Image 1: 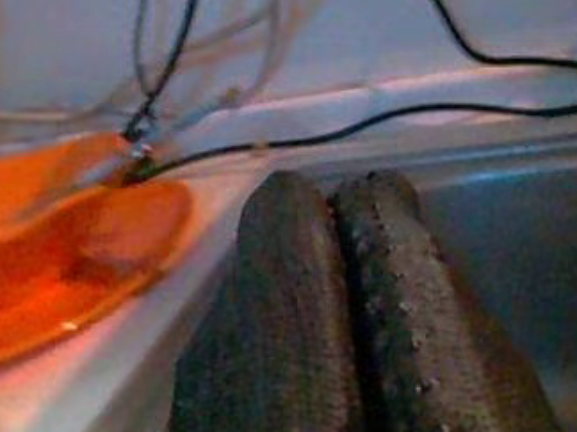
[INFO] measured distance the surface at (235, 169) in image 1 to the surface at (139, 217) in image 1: 100 mm
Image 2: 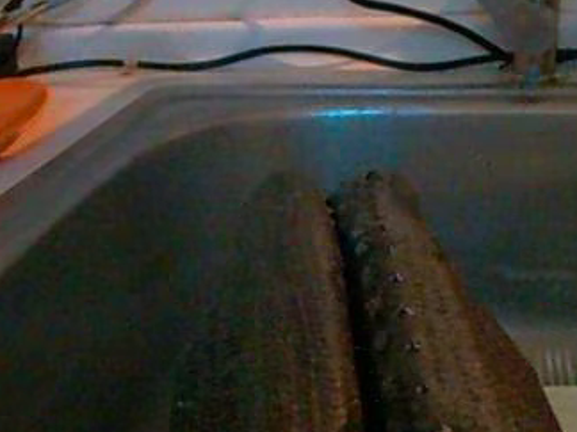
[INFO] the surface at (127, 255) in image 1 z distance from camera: 442 mm
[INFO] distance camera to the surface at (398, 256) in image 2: 74 mm
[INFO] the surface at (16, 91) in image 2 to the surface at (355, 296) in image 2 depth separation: 387 mm
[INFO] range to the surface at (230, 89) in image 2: 491 mm
